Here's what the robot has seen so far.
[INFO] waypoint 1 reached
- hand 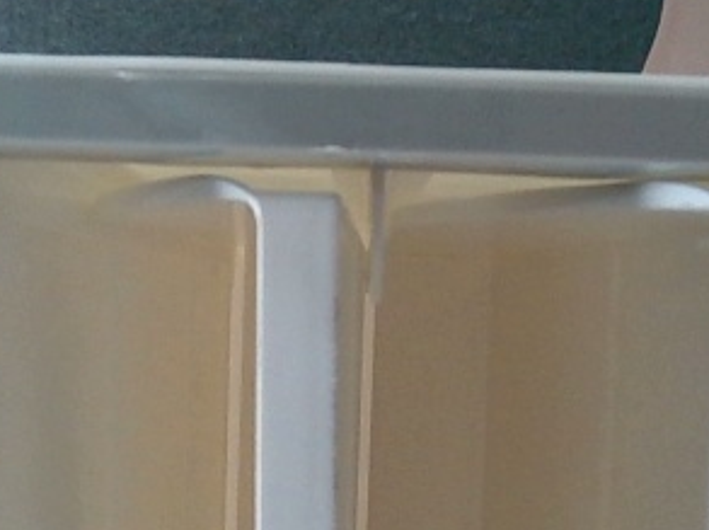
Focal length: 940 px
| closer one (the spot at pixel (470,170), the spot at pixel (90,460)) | spot at pixel (470,170) |
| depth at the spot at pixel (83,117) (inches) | 5 |
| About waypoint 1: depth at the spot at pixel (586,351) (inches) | 9 |
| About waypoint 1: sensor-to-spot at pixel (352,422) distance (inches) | 6 |
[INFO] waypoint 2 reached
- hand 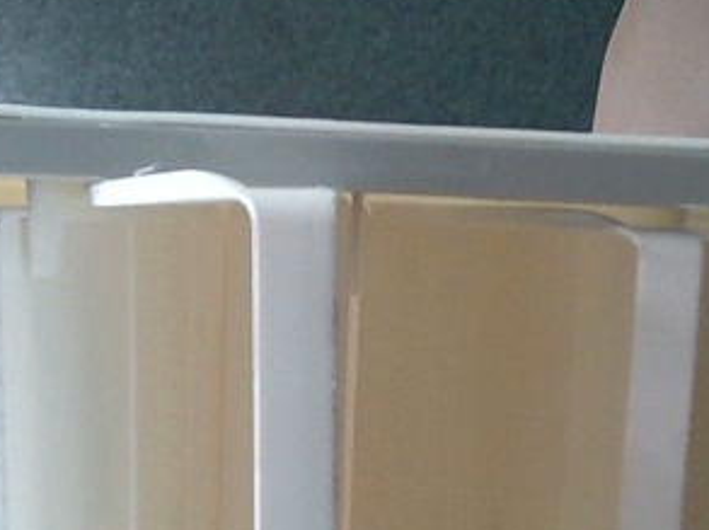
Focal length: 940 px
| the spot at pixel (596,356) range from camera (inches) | 8 |
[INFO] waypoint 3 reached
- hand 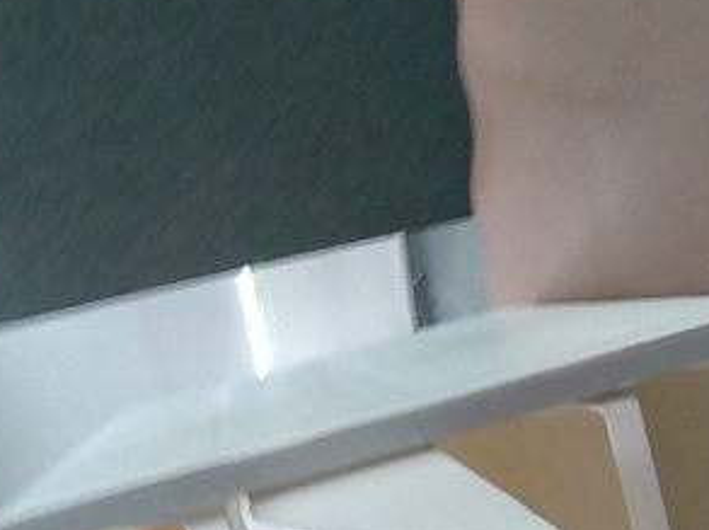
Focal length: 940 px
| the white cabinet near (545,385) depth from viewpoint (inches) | 11 |
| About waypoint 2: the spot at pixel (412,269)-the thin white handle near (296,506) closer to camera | thin white handle near (296,506) |
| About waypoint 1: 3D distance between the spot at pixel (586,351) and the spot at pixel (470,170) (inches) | 4 |
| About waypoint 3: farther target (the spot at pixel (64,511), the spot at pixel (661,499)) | spot at pixel (661,499) |
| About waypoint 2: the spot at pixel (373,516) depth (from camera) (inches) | 9 |
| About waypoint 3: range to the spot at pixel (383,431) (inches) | 11 |
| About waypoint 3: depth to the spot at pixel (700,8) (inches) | 15 |
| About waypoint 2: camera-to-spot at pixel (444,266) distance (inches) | 8 |
